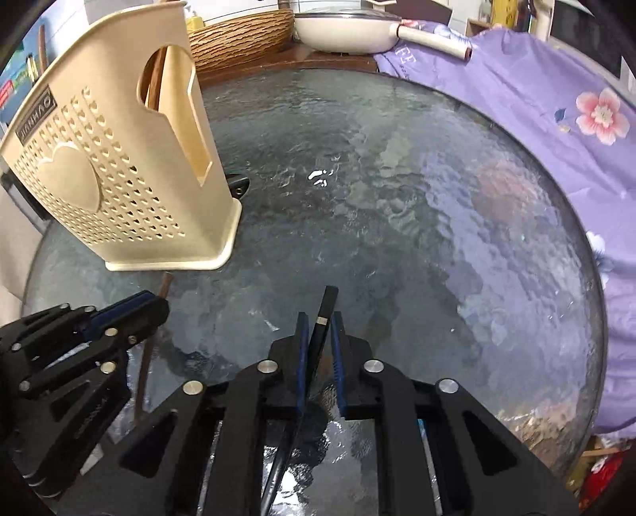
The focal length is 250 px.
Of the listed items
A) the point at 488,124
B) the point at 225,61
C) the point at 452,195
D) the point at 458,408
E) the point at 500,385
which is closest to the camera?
the point at 458,408

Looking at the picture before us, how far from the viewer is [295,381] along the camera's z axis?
74mm

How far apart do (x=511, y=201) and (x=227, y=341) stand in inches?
10.70

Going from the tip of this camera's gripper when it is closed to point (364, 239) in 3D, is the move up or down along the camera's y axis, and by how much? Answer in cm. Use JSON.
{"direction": "up", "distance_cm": 4.9}

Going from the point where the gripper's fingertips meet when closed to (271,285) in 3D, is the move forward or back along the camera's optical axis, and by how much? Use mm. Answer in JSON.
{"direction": "forward", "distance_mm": 24}

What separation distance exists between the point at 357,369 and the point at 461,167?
0.23 meters

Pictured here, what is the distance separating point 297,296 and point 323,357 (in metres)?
0.04

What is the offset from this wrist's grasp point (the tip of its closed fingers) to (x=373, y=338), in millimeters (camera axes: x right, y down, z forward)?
(31, 10, 2)

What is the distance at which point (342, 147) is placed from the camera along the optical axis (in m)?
0.23

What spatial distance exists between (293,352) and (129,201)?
111 millimetres

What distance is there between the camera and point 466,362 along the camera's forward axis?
4.63 inches

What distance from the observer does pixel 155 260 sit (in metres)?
0.15

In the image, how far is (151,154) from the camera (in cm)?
7.7

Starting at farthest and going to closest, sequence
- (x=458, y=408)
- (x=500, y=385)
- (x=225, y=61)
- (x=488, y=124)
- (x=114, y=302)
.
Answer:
1. (x=225, y=61)
2. (x=488, y=124)
3. (x=114, y=302)
4. (x=500, y=385)
5. (x=458, y=408)

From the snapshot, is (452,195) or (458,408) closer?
(458,408)

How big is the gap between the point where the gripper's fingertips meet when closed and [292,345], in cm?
3.9

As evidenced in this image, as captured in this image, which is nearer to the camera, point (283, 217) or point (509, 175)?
point (283, 217)

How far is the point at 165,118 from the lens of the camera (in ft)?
0.24

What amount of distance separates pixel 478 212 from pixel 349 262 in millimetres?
126

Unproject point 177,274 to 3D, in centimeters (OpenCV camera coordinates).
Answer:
(-10.3, 1.3, 16.1)

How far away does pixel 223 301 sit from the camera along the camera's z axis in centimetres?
14.9

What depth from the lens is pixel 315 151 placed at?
0.22 meters

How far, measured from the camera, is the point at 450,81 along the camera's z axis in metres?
0.38

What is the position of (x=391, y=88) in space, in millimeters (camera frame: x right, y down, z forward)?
(123, -278, 321)

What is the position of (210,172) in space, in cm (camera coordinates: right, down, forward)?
(-6.2, -4.9, 12.6)

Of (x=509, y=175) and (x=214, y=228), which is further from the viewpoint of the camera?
(x=509, y=175)

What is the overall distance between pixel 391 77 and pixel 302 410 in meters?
0.51
